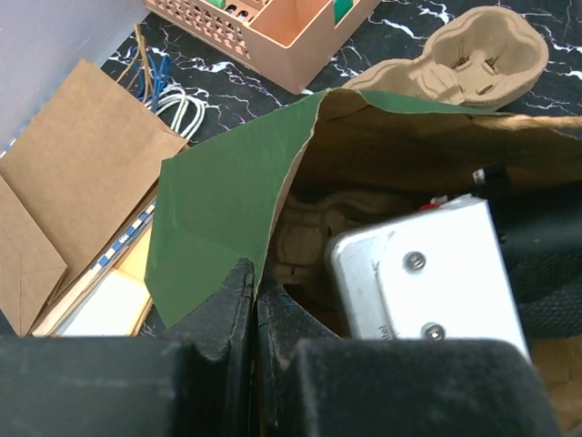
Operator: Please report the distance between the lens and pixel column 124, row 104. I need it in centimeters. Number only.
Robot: 49.1
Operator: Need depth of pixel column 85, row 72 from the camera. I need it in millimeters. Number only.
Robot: 536
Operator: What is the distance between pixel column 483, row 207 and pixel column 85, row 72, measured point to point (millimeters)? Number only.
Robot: 586
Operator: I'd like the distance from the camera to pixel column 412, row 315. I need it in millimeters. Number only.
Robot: 107
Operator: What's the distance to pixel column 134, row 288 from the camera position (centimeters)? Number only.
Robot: 45.7
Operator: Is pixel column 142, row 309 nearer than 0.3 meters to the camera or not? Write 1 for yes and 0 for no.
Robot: 0
